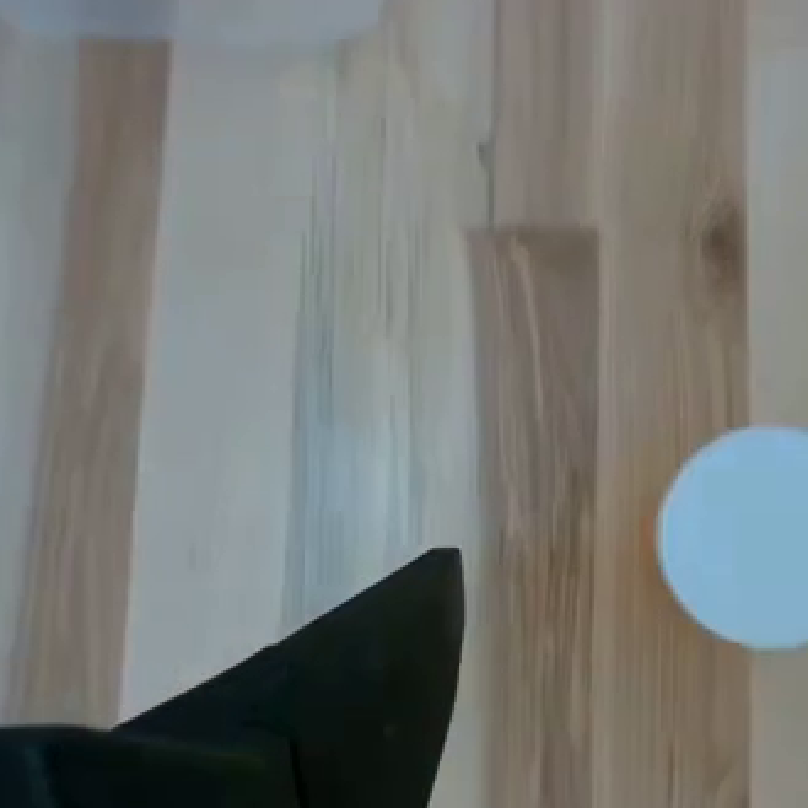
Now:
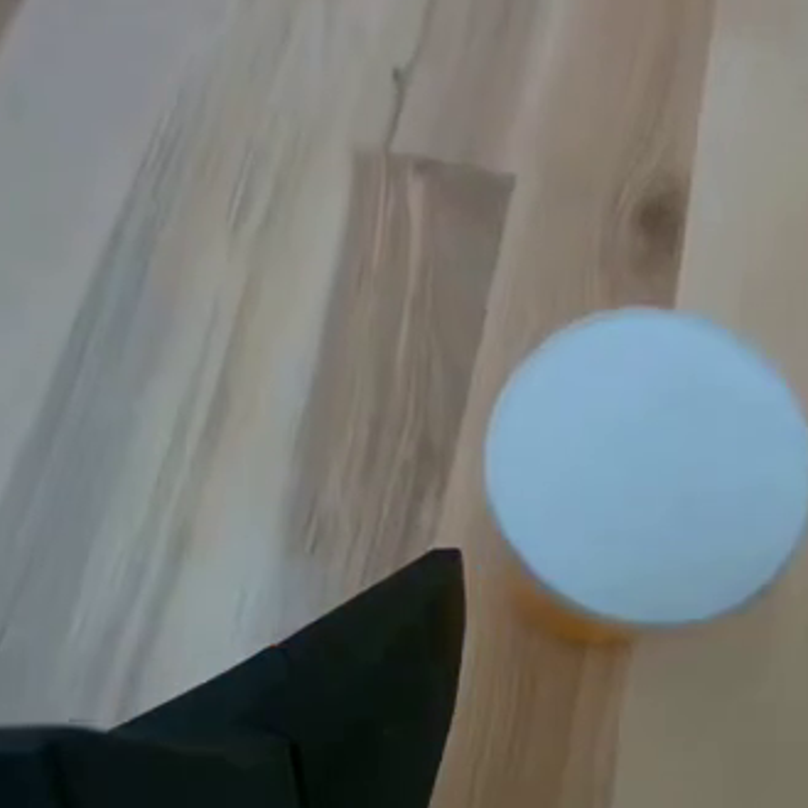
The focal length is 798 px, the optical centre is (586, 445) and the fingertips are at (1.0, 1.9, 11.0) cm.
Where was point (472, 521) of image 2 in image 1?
[619, 530]
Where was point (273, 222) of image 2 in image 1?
[416, 311]
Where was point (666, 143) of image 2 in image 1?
[722, 170]
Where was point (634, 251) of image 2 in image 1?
[709, 277]
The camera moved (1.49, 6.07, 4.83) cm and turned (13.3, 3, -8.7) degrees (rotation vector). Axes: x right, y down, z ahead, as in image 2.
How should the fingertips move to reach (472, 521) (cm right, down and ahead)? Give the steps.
Match in image 1: (619, 530)
Lens distortion: small
With the camera's turn undone = (619, 530) rotated by (-13.3, -3, 8.7) degrees = (549, 726)
Parallax in y = 726 - 521 = 205 px
Pixels from centre = 726 - 445 = 281 px
Depth = (focal length * move down - pixels from centre * move ahead) / parallax = (798 * 6.07 - 281 * 4.83) / 205 = (4843.86 - 1357.23) / 205 = 3486.63 / 205 = 17.0 cm
Right of the camera = (x - centre x) * depth / focal length = (472 - 586) * 17.0 / 798 = -2.4 cm
Down from the camera = (y - centre y) * depth / focal length = (521 - 445) * 17.0 / 798 = 1.6 cm
From the fingertips = (right, down, depth) - fingertips = (-2.4, 1.6, 17.0) - (1.0, 1.9, 11.0) = (-3.4, -0.3, 6.0) cm
If I closed now, would that point be between the fingertips? no
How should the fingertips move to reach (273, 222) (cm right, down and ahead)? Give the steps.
Match in image 1: (416, 311)
Lens distortion: small
With the camera's turn undone = (416, 311) rotated by (-13.3, -3, 8.7) degrees = (383, 469)
Parallax in y = 469 - 222 = 247 px
Pixels from centre = 469 - 445 = 24 px
Depth = (focal length * move down - pixels from centre * move ahead) / parallax = (798 * 6.07 - 24 * 4.83) / 247 = (4843.86 - 115.92) / 247 = 4727.94 / 247 = 19.1 cm
Right of the camera = (x - centre x) * depth / focal length = (273 - 586) * 19.1 / 798 = -7.5 cm
Down from the camera = (y - centre y) * depth / focal length = (222 - 445) * 19.1 / 798 = -5.3 cm
From the fingertips = (right, down, depth) - fingertips = (-7.5, -5.3, 19.1) - (1.0, 1.9, 11.0) = (-8.5, -7.2, 8.1) cm
If I closed now, would that point be between the fingertips? no
